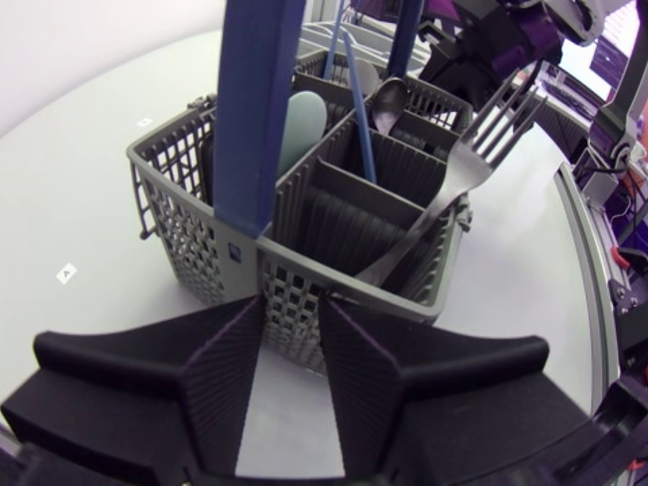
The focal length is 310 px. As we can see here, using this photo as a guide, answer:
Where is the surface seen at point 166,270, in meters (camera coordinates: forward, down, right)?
(0.212, 0.023, -0.120)

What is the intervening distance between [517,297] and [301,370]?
22.0 centimetres

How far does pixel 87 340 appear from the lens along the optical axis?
0.04 metres

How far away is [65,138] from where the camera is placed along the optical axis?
286 mm

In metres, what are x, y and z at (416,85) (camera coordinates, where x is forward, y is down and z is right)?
(0.231, -0.133, 0.083)

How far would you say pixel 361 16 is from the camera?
3.664ft

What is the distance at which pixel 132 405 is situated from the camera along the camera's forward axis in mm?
35

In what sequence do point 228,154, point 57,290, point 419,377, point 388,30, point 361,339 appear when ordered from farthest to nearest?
point 388,30
point 57,290
point 228,154
point 361,339
point 419,377

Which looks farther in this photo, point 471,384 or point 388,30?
point 388,30

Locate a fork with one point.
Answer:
(466, 169)

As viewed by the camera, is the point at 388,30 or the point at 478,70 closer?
the point at 478,70

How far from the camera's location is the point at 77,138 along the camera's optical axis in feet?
0.94

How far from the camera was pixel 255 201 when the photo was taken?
0.10 m

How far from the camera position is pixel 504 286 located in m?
0.26

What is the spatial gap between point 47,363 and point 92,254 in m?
0.22

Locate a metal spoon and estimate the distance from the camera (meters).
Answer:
(389, 100), 0.199 meters

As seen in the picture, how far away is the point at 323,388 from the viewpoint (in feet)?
0.60

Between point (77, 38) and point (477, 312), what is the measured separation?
2.414 ft

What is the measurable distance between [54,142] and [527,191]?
26.91 inches
